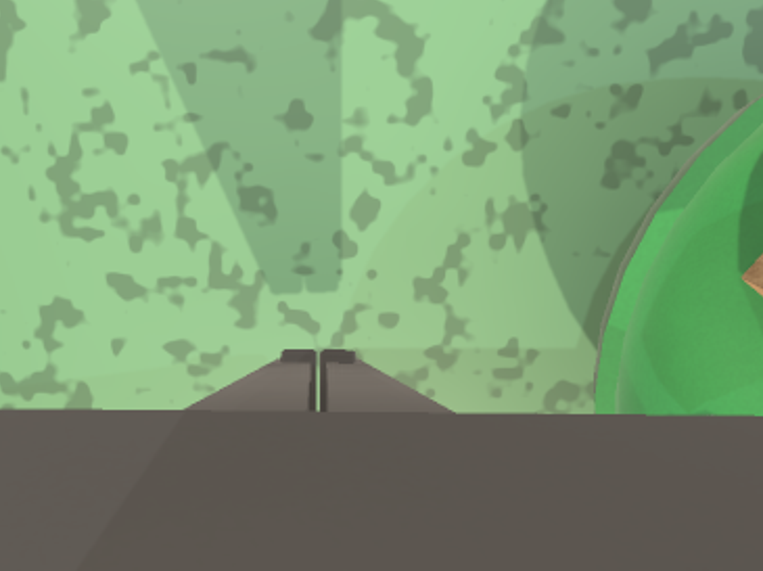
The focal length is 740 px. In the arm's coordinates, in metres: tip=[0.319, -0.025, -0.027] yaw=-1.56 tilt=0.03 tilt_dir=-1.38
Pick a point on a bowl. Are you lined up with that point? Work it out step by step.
Bowl: pixel (753, 199)
Spot straight below the gripper: (316, 347)
Error right in the picture ≈ 0.075 m
Error up in the picture ≈ 0.027 m
Picture right, in the arm's axes = (cos(yaw), sin(yaw)) = (cos(-1.56), sin(-1.56)) = (0.011, -1.000)
Picture up, in the arm's axes = (-sin(yaw), cos(yaw)) = (1.000, 0.011)
Move = error right · picture right + error up · picture up = 0.075 · (0.011, -1.000) + 0.027 · (1.000, 0.011) = (0.028, -0.075) m
New position = tip + move = (0.319, -0.025) + (0.028, -0.075) = (0.347, -0.100) m
Distance to move = √(0.028² + (-0.075)²) = 0.080 m
Lined up (within 0.02 m)? 0.080 ≥ 0.02, so no
